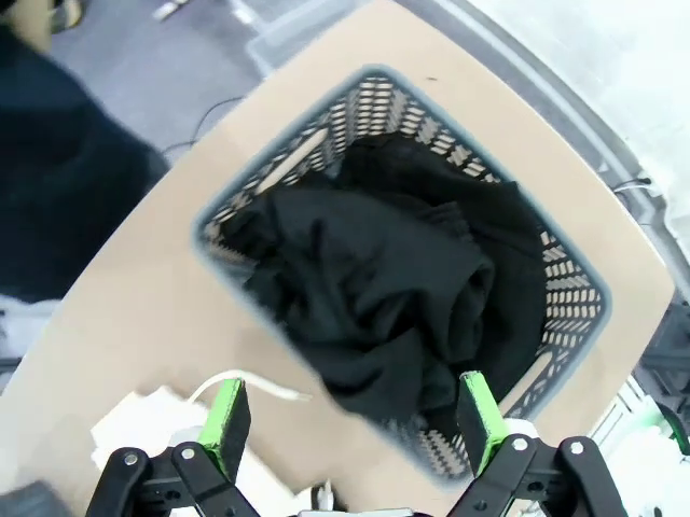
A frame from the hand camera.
<question>distance camera the black bottoms seen at (377,291)
Measure in meters.</question>
<answer>Close to 0.228 m.</answer>
<question>Is the point at (599,133) set back farther from the camera than the point at (640,303)?</question>
<answer>Yes.</answer>
<question>I'd like to know which is nearer the camera: the point at (268,344) or the point at (136,494).</question>
<answer>Looks like the point at (136,494).</answer>
<question>What's the camera's distance to the point at (236,37) (meters)?</question>
<answer>1.400 m from the camera.</answer>
<question>At what distance from the camera does the point at (346,464) appear (meters)?</question>
<answer>I'd say 0.386 m.</answer>
<question>Straight-line distance, the point at (464,271) to the point at (268,344) (meters)?</question>
<answer>About 0.253 m apart.</answer>
<question>So how far away from us is the point at (464,271) in this picture (meters)?</question>
<answer>Close to 0.207 m.</answer>
